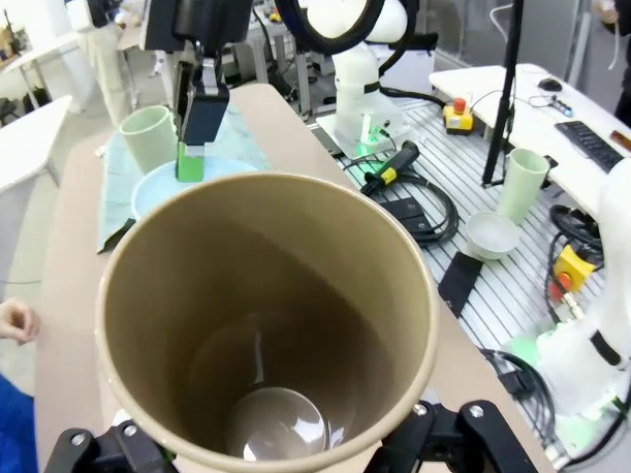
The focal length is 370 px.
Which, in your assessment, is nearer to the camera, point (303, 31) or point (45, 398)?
point (303, 31)

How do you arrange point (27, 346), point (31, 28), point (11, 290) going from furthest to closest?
point (31, 28)
point (11, 290)
point (27, 346)

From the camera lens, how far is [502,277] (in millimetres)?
671

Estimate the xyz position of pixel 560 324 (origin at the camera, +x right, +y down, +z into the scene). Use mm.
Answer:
(414, 147, 525)

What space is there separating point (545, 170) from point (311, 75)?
2797mm

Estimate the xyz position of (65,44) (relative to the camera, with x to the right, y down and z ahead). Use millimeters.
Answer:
(-2330, -1816, 2625)

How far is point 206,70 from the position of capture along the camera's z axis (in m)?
0.249

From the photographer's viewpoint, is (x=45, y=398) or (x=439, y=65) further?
(x=439, y=65)

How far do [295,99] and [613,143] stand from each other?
2056 mm

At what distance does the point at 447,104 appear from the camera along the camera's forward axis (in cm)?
111.2

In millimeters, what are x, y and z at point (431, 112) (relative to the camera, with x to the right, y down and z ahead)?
(370, -396, 1111)

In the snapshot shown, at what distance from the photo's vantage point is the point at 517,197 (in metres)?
0.695

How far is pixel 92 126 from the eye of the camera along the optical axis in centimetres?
290.9

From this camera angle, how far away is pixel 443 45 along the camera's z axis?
3517mm

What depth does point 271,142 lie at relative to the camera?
0.776 m

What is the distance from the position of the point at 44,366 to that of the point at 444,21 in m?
4.181

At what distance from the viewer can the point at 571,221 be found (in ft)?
2.322

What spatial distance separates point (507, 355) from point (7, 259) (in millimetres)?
2594

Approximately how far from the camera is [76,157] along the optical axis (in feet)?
2.680

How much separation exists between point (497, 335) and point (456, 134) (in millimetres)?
645

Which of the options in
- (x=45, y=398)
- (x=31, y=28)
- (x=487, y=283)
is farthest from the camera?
(x=31, y=28)

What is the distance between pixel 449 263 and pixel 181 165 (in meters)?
0.564

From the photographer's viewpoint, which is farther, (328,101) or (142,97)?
(142,97)
